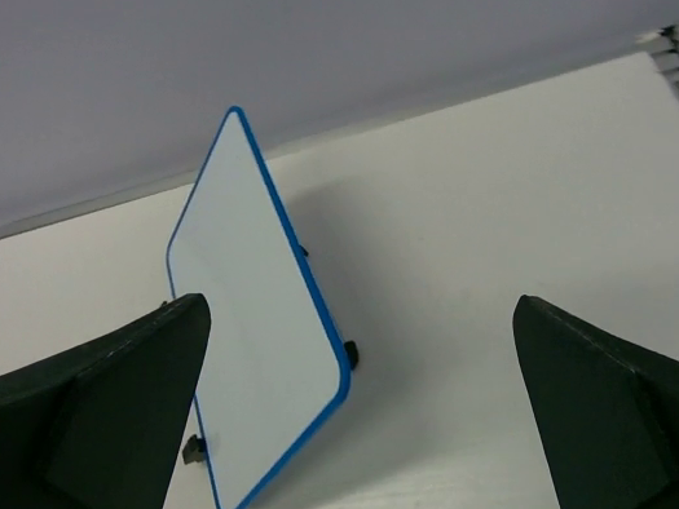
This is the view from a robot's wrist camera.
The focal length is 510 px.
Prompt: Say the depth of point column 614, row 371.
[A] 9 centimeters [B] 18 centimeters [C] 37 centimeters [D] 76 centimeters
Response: A

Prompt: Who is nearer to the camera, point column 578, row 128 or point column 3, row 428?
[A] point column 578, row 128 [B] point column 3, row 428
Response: B

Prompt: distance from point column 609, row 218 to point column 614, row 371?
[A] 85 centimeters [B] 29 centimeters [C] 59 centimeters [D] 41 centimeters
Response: D

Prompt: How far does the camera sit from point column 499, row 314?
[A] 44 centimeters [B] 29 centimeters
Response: A

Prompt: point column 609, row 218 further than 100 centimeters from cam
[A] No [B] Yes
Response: A

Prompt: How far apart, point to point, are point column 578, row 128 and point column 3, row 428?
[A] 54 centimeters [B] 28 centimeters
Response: A

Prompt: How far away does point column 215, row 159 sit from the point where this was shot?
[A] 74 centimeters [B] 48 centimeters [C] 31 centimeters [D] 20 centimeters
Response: B

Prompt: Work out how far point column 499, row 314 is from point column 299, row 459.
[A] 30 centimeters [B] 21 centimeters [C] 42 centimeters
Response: B

